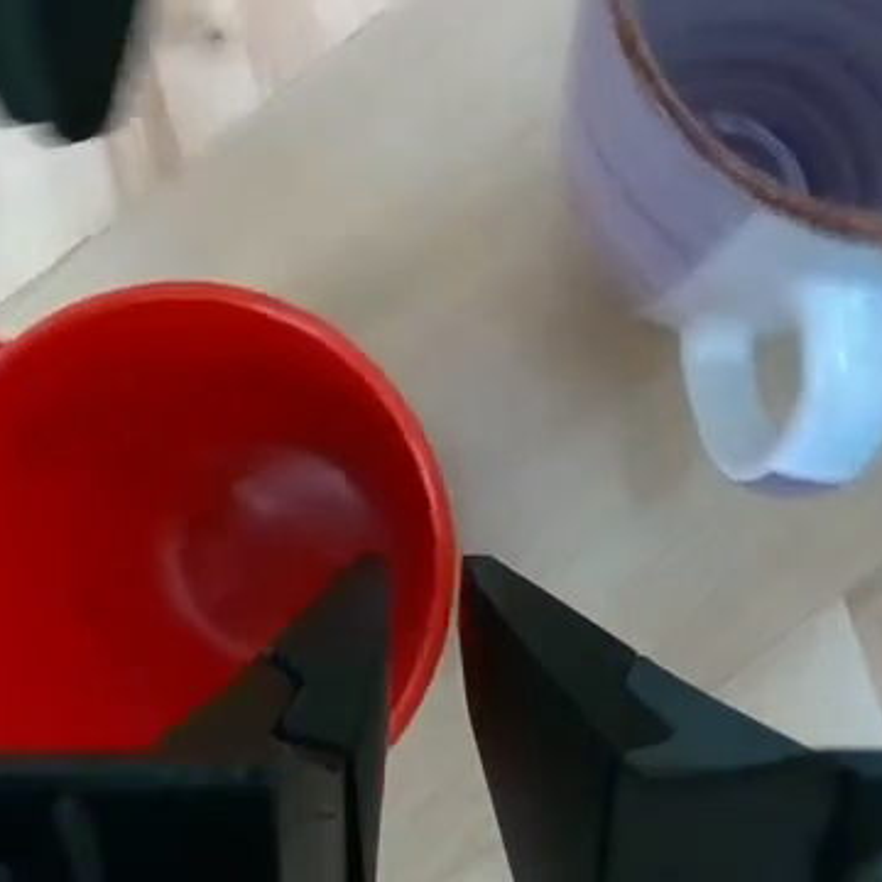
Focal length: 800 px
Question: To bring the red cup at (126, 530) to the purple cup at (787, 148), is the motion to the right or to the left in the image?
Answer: Right

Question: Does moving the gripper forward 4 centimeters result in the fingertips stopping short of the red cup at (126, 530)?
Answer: Yes

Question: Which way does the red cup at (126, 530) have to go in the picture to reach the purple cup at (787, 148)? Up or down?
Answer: Up

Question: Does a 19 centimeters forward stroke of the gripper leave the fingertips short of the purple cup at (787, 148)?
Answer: No

